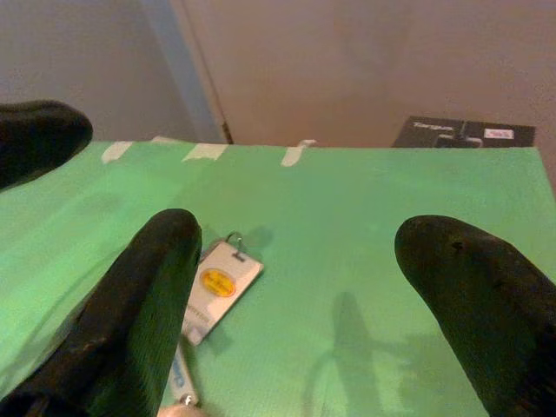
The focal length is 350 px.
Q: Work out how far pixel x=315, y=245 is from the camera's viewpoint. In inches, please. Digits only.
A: 11.6
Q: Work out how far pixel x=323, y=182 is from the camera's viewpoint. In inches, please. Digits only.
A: 13.9
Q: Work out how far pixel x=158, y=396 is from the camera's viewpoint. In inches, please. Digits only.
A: 2.9
